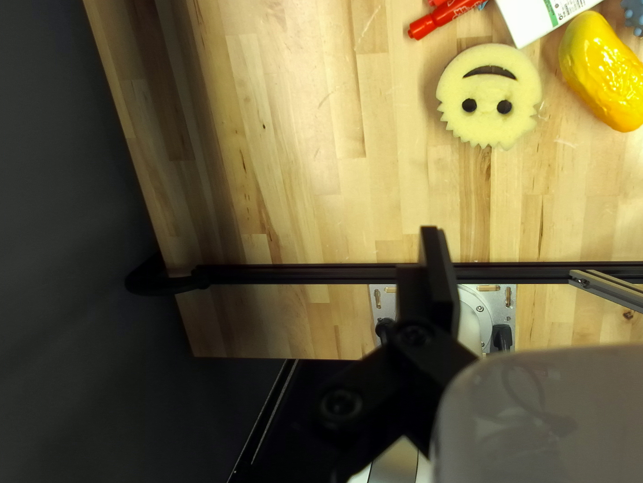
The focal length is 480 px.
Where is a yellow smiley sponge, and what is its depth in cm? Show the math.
Pixel: (489, 86)
Edges: (438, 83), (534, 105)
Size in the image = √((534 - 438)² + (105 - 83)²) = 98 px
Physical size ≈ 9.6 cm
Depth = focal length × physical size / size in the image = 480 × 9.6 / 98 = 47.0 cm
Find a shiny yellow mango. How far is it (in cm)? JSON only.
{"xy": [608, 78], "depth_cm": 43.7}
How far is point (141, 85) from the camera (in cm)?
55.0
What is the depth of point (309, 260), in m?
0.622
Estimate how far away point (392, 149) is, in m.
0.542
